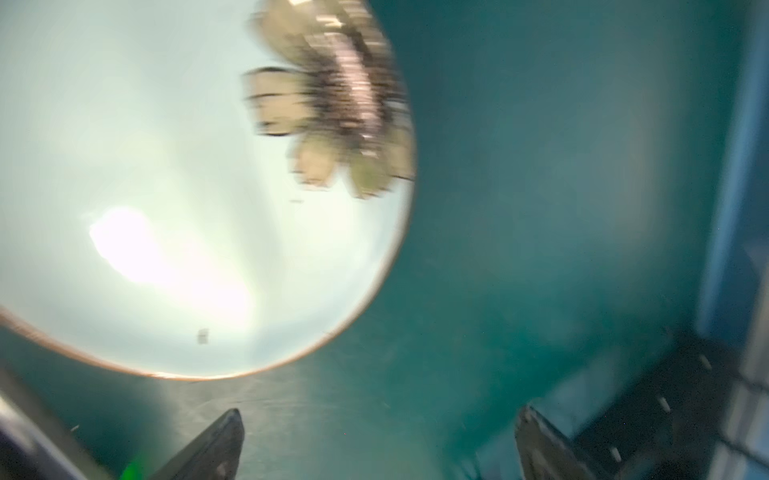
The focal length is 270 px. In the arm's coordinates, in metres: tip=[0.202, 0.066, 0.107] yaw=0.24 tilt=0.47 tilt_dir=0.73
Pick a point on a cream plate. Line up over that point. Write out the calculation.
Cream plate: at (182, 265)
Spot straight below the gripper: (326, 330)
Offset right in the image: about -0.067 m
Offset up in the image: about 0.039 m
Image right, in the arm's axes = (cos(yaw), sin(yaw)) = (cos(0.24), sin(0.24)) = (0.971, 0.238)
Image up, in the arm's axes = (-sin(yaw), cos(yaw)) = (-0.238, 0.971)
Move = offset right * image right + offset up * image up = -0.067 * (0.971, 0.238) + 0.039 * (-0.238, 0.971) = (-0.074, 0.022) m
Target = tip + move = (0.202, 0.066) + (-0.074, 0.022) = (0.128, 0.088) m
Distance to move = sqrt((-0.074)^2 + 0.022^2) = 0.077 m
Lined up before the move (within 0.02 m)? 0.077 >= 0.02, so no
